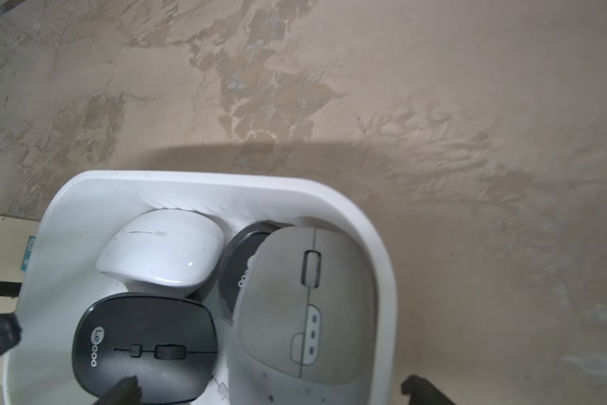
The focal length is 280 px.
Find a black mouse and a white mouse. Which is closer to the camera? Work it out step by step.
Black mouse: at (143, 344), depth ~ 15.8 cm
White mouse: at (159, 249), depth ~ 18.9 cm
Comparison: 15.8 < 18.9
Answer: black mouse
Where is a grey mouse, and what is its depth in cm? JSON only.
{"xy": [302, 335], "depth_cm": 11.6}
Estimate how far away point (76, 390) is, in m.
0.204
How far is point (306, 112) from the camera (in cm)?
21.2
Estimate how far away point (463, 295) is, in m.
0.150
